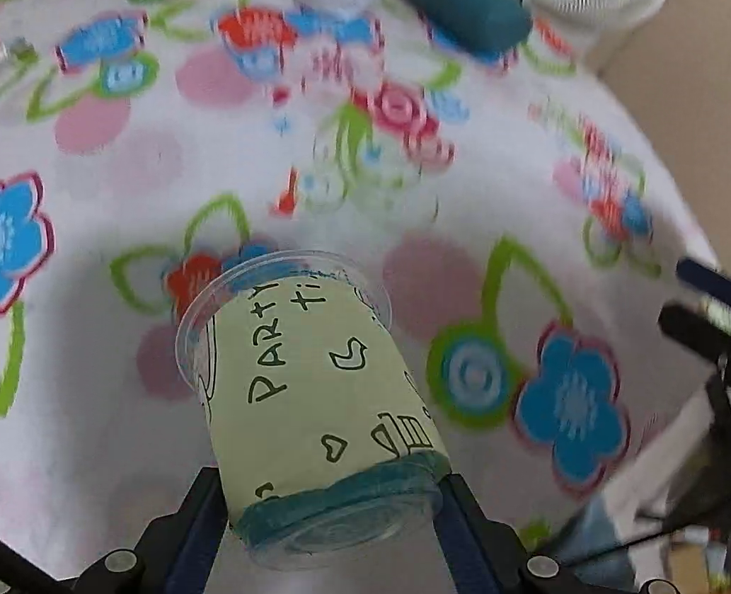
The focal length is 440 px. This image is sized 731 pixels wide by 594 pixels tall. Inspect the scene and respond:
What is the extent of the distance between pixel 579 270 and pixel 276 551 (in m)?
0.236

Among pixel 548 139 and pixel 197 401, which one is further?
pixel 548 139

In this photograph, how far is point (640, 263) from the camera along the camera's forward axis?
0.872ft

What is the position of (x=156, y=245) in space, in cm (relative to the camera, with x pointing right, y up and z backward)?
(-10.5, 2.9, -20.3)

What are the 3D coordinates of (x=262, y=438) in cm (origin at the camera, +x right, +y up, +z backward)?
(-2.4, -3.2, -9.4)

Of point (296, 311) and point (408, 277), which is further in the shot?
point (408, 277)

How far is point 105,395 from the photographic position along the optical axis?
17.5cm

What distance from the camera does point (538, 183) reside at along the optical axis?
0.265 metres

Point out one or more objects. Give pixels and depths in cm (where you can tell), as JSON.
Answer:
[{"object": "clear plastic cup", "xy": [316, 396]}, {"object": "floral tablecloth", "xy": [54, 410], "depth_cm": 16.6}]

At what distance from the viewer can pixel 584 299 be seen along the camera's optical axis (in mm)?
243

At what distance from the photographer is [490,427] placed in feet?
0.673

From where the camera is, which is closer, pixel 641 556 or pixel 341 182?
pixel 341 182

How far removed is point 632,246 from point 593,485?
6.60 inches

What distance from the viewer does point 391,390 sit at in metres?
0.106

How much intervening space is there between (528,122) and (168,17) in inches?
11.01

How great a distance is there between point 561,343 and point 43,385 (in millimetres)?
278

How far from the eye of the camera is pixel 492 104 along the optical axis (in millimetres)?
282

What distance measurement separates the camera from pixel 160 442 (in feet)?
0.568
